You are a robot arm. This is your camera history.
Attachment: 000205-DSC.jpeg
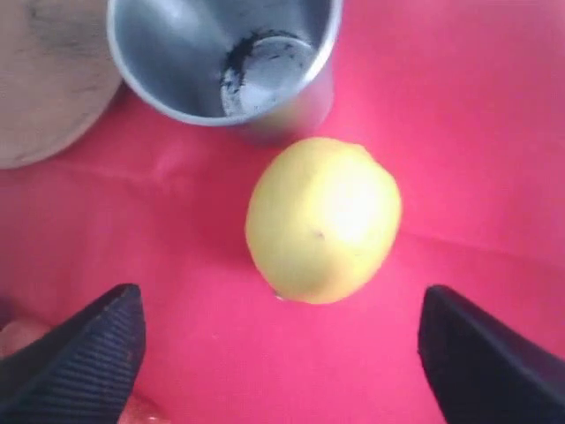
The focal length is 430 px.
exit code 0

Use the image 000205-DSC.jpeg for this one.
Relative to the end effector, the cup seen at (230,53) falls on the left.
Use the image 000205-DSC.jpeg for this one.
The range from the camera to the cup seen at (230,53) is 21.7 cm.
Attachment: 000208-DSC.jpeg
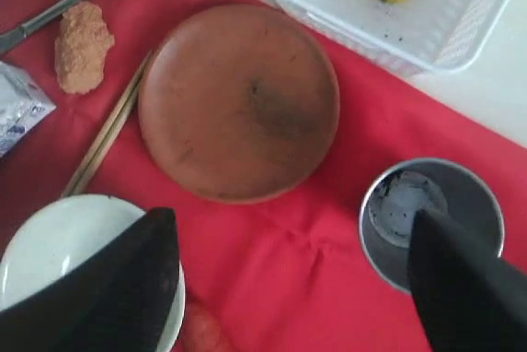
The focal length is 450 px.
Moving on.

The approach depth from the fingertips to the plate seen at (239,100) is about 22.2 cm.
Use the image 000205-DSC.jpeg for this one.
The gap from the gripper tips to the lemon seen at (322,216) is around 3.9 cm.
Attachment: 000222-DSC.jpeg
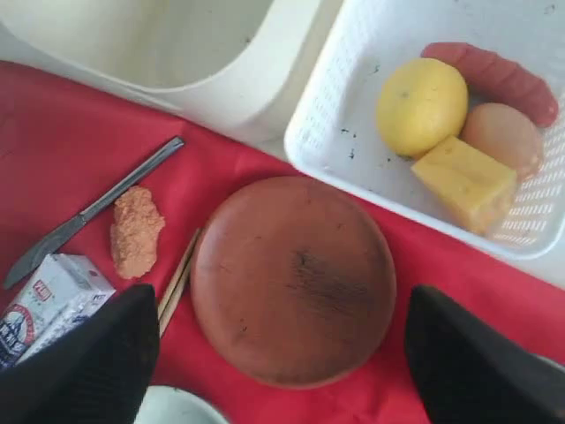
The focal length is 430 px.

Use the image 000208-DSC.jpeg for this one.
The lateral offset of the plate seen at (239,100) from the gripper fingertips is 3.9 cm left.
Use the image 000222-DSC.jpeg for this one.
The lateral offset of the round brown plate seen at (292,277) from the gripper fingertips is 0.9 cm right.
